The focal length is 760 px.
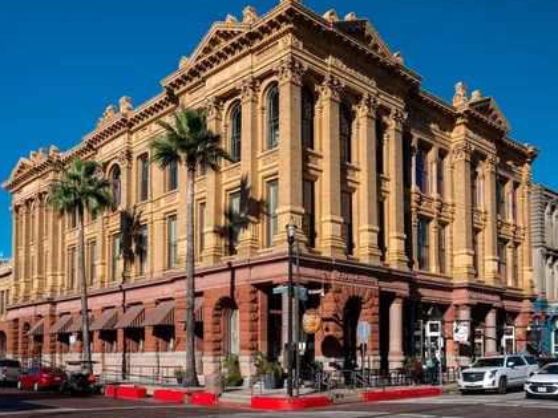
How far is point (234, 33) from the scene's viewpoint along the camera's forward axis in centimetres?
3868

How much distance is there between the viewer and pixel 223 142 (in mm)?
39950

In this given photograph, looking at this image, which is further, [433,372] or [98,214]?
[98,214]

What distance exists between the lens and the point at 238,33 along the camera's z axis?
38.3 metres

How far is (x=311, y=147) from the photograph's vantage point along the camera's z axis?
37.3m

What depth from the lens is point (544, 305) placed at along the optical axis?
5735 centimetres

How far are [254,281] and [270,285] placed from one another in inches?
35.3

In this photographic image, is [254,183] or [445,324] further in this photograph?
[445,324]

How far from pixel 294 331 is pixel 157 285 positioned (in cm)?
1449

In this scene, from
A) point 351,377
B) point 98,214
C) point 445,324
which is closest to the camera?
point 351,377

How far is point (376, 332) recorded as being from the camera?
121 feet

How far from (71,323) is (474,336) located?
92.6 ft

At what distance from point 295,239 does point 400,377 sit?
9001 millimetres

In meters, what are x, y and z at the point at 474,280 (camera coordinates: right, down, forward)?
(11.97, 4.38, 46.49)

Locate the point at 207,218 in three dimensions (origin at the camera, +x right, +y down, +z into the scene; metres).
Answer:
(-3.67, 0.48, 39.46)

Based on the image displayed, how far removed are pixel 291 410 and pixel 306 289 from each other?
21.0 ft

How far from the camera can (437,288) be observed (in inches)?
1758

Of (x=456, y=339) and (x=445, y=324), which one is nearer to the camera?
(x=456, y=339)

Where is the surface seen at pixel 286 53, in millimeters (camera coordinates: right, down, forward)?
(340, -7221, 35380)

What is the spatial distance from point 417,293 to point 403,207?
5.05 m

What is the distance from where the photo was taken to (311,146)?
3737 cm

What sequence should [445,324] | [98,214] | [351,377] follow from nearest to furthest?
[351,377] → [445,324] → [98,214]

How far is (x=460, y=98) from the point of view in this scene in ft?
157
